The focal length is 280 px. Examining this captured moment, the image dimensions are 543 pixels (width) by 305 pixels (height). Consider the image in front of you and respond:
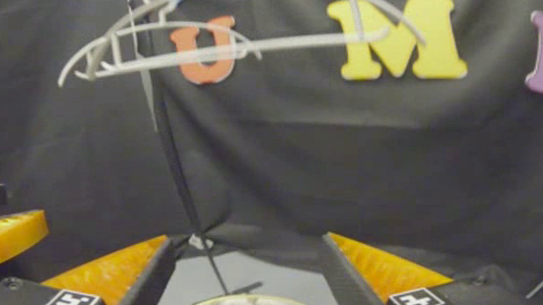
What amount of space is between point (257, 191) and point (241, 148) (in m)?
0.226

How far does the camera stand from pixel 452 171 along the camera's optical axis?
0.684 meters

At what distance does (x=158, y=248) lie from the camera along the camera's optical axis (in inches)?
5.00

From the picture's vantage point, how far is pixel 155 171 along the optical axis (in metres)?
1.063

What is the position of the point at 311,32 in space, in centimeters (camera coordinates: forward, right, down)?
(73.4, 12.6, -40.1)

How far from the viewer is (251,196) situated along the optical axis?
46.33 inches

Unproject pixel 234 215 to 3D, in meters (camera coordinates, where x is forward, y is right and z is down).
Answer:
(1.263, -0.170, 0.335)

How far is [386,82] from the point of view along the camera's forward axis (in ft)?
2.274

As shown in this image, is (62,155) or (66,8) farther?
(62,155)

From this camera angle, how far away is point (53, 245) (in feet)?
3.278

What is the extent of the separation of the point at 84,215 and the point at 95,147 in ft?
1.579

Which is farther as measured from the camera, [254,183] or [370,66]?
[254,183]

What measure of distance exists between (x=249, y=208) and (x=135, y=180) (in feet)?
1.723

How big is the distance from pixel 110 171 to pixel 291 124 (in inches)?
31.28

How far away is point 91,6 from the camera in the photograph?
2.373ft

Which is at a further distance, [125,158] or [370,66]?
[125,158]

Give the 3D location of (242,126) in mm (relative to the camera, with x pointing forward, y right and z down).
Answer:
(1031, -106, -112)

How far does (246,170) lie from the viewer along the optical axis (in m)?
1.116

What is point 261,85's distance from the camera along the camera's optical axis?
934 millimetres

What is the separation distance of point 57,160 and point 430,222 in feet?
5.168

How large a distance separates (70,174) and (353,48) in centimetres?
129.5
